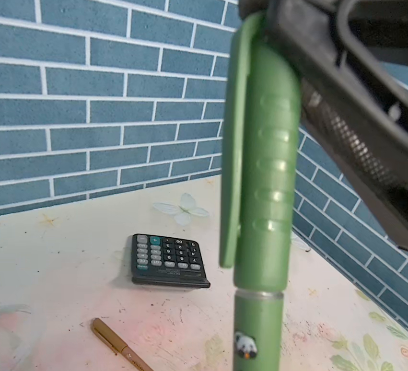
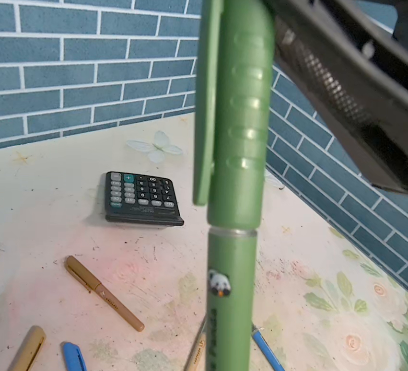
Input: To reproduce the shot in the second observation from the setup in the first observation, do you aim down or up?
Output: down
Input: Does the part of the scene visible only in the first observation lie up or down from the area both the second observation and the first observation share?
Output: up
